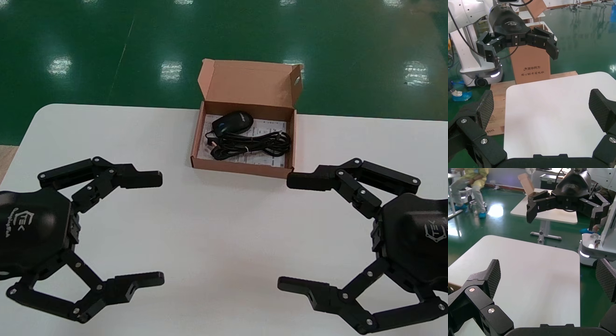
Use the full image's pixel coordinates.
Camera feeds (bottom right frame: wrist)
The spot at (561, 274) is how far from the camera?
Somewhere near 70.4 cm.

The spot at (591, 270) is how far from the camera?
Somewhere near 177.3 cm.

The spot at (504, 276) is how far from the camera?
Somewhere near 66.9 cm.

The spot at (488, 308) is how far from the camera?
Somewhere near 8.9 cm.

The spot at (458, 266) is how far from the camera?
Somewhere near 69.7 cm.

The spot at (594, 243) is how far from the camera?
Somewhere near 168.9 cm.

